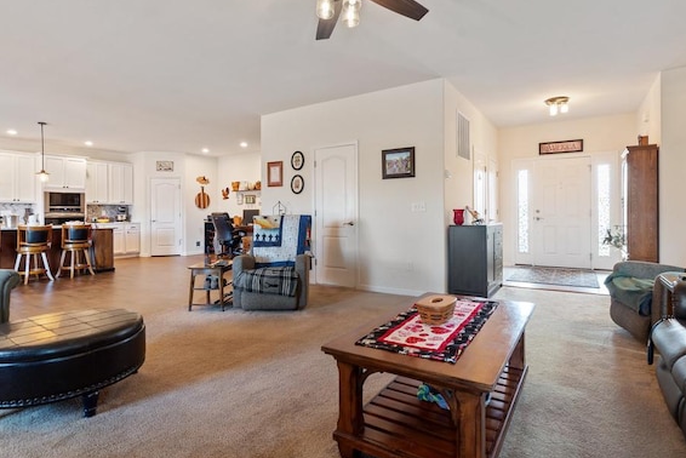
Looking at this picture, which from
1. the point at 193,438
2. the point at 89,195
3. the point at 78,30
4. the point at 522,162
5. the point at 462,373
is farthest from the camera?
the point at 89,195

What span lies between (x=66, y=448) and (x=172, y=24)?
120 inches

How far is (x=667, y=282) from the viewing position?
2114 millimetres

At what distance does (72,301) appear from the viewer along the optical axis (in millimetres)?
4465

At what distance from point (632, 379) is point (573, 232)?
487 centimetres

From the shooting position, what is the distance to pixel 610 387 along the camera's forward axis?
203cm

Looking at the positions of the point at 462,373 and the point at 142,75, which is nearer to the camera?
the point at 462,373

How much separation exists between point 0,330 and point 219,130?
5.57 m

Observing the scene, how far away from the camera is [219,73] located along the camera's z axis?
4.15 m

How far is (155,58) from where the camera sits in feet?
12.4

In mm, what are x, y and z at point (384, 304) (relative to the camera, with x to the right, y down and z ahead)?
(474, 851, 4029)

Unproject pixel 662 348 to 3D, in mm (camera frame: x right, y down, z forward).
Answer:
(1581, 591, 1715)

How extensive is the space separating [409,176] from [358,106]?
125cm

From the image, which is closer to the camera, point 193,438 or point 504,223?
point 193,438

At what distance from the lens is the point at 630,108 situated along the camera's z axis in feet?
18.0

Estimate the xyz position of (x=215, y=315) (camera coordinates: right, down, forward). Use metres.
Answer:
(-1.28, 0.88, 3.70)

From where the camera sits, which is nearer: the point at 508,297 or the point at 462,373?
the point at 462,373

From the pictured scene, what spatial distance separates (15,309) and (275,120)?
3.98 meters

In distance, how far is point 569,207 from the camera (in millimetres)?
6319

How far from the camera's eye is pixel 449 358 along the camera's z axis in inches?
53.4

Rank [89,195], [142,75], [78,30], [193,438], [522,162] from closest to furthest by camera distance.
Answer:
[193,438] → [78,30] → [142,75] → [522,162] → [89,195]

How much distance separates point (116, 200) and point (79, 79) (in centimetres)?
543

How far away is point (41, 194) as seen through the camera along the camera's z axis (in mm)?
7901
